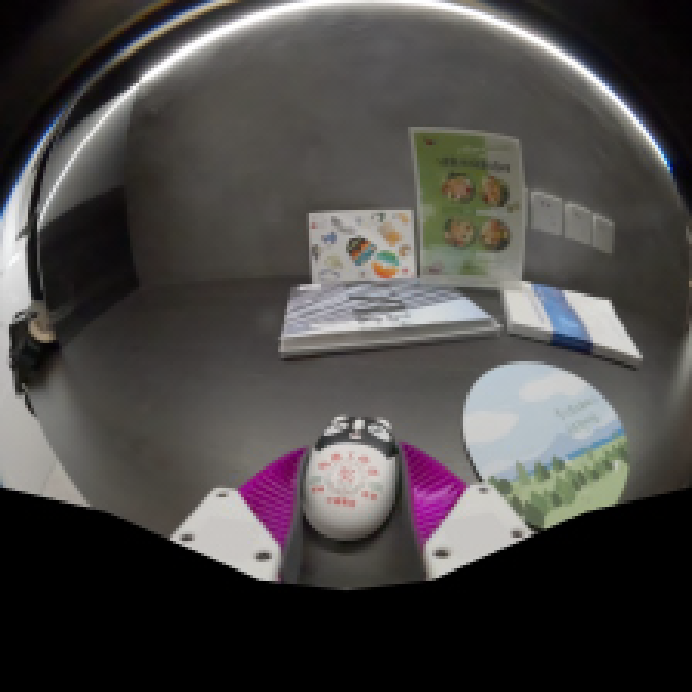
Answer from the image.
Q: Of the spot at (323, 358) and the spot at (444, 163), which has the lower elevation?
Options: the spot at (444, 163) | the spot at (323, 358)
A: the spot at (323, 358)
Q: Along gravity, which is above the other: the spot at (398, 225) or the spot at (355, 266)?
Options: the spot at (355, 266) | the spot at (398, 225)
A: the spot at (398, 225)
